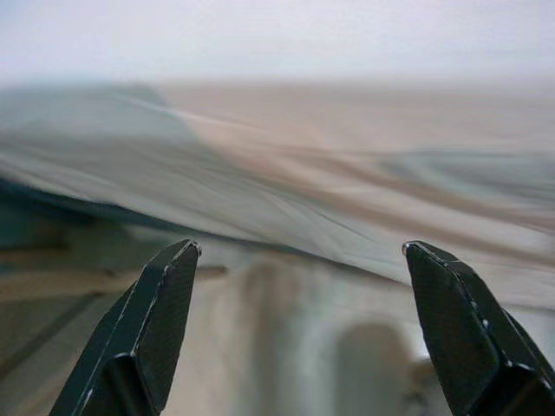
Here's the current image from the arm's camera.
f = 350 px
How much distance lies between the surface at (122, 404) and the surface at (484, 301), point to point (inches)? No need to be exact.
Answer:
3 in
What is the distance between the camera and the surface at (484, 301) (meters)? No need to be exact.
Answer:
0.08 m
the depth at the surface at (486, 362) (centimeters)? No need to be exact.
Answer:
7 cm
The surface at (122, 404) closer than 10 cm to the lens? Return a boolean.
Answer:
true
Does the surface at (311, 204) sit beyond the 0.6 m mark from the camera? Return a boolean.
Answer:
false
